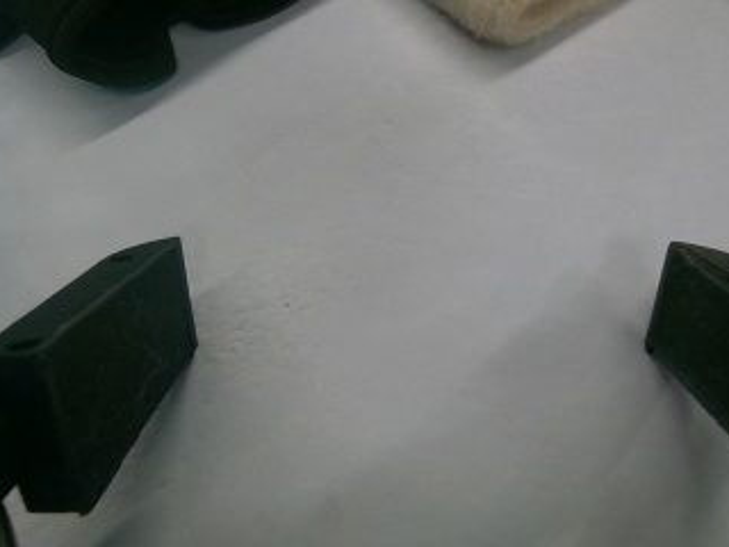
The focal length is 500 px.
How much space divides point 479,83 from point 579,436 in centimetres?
8.8

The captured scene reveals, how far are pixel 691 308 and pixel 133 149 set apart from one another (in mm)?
120

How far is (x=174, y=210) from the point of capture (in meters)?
0.112

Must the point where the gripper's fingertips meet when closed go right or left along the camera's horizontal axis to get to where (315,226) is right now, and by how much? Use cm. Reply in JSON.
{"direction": "left", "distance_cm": 2.6}

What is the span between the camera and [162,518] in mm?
87

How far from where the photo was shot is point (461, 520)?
3.35 inches

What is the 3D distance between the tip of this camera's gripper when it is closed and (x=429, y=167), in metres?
0.027

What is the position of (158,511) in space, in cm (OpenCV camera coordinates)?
(-3.6, 4.1, 8.7)

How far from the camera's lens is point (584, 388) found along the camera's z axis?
0.308ft

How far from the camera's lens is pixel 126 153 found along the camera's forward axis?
0.389 feet

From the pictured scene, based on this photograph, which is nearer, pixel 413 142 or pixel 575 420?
pixel 575 420

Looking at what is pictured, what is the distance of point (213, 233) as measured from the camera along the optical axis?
110 millimetres

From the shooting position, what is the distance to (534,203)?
0.111 meters

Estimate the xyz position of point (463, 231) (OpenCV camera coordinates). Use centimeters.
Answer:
(2.2, -0.9, 10.8)

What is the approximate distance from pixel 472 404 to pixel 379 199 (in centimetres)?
4.9

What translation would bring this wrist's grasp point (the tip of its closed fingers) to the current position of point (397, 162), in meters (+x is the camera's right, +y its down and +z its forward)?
(-0.008, -0.028, 0.005)

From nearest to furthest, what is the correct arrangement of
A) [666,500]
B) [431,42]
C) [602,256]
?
[666,500], [602,256], [431,42]

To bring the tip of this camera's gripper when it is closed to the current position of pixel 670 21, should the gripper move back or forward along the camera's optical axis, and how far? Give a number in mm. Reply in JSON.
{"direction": "forward", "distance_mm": 23}

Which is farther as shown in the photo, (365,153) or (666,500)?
(365,153)

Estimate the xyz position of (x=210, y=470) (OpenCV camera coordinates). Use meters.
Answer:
(-0.027, 0.035, 0.090)

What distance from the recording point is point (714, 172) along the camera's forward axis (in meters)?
0.114

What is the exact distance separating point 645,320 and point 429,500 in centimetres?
5.7

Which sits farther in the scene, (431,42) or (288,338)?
(431,42)

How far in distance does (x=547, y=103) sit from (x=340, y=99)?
53 mm

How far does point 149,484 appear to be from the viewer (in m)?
0.089

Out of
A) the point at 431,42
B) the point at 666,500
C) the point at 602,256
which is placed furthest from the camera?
the point at 431,42
